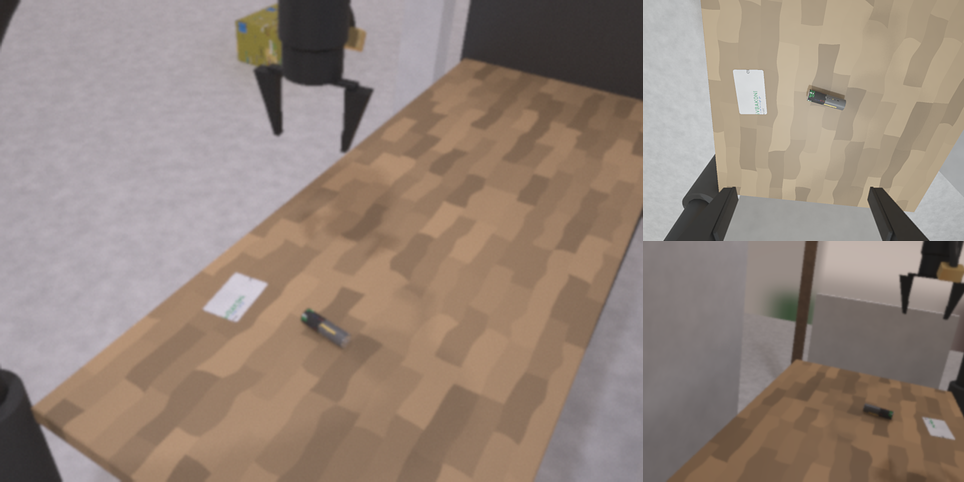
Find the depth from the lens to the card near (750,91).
~344 millimeters.
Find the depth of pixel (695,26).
~981 millimeters.
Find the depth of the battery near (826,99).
~330 millimeters.
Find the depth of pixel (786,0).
~281 millimeters.
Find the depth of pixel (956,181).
~618 millimeters.
